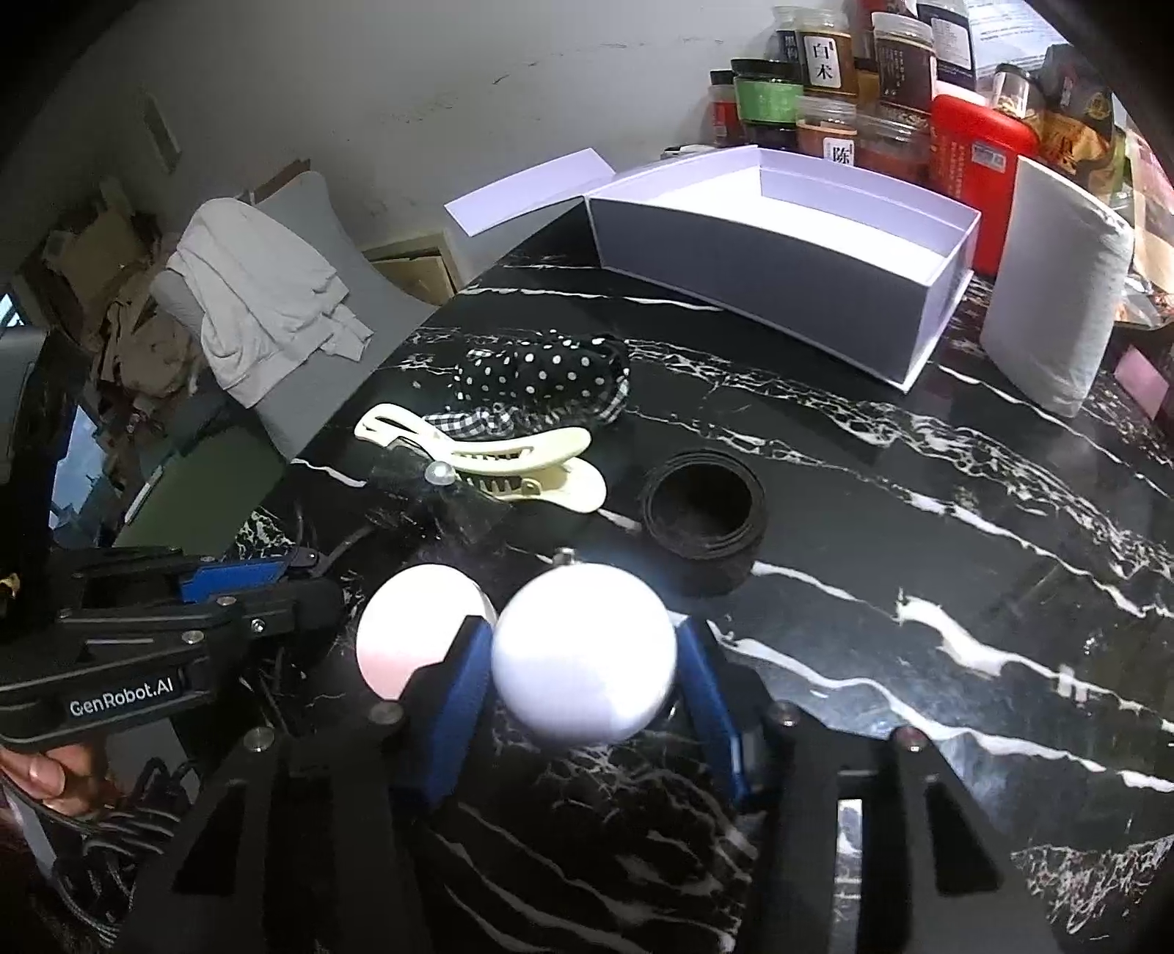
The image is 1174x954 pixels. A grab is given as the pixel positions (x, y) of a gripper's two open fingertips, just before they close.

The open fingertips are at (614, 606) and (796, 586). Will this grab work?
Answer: No

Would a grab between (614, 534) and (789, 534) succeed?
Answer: Yes

